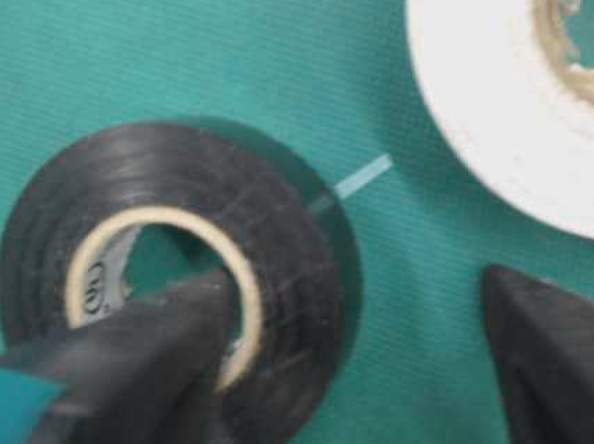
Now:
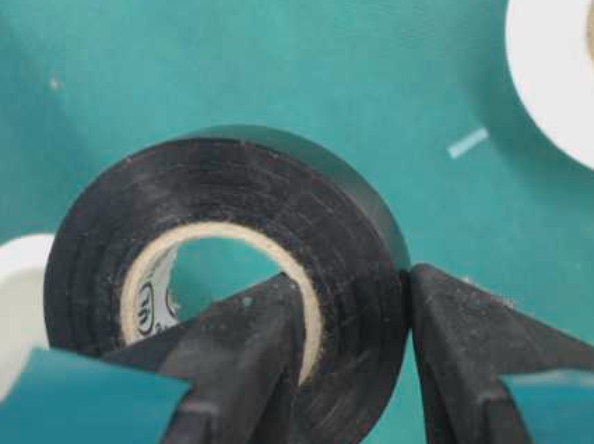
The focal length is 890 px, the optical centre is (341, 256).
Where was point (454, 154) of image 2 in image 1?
[345, 192]
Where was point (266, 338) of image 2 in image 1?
on the gripper
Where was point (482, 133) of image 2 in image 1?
[383, 162]
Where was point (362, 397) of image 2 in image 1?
moved
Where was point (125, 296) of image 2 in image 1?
moved
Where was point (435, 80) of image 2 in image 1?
[312, 82]
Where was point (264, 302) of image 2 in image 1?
on the gripper
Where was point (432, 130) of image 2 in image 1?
[310, 157]
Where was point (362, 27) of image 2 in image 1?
[203, 4]
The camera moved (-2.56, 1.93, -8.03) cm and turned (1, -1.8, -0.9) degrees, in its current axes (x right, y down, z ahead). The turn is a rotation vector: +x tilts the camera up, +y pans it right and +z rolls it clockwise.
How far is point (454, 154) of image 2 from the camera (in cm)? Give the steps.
In image 1: (345, 192)
Lens distortion: small
Without the rotation = (345, 192) rotated by (-1, 1.8, 0.9) degrees = (374, 208)
Parallax in x = 374 - 454 = -80 px
Pixels from centre = 374 - 341 = 33 px
Depth = (focal length · move right - pixels from centre · move ahead) / parallax = (890 · (-2.56) - 33 · (-8.03)) / (-80) = (-2278.4 - (-264.99)) / (-80) = -2013.41 / (-80) = 25.2 cm
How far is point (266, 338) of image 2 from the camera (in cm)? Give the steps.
In image 1: it moves with the camera, so can't triangulate
Estimated depth ≈ 11.2 cm
